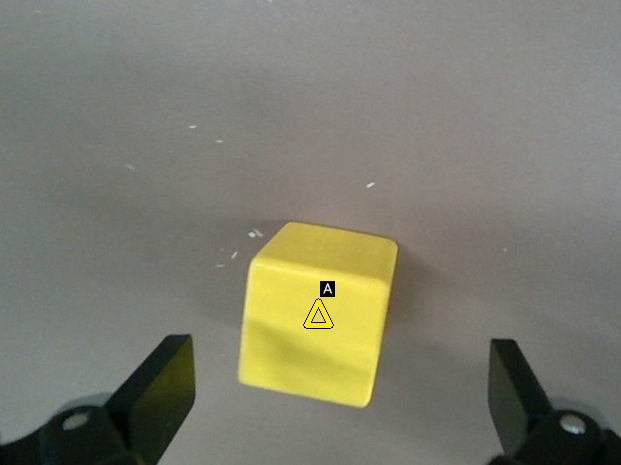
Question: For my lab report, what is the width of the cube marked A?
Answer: 49 mm

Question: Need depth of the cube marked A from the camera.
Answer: 172 mm

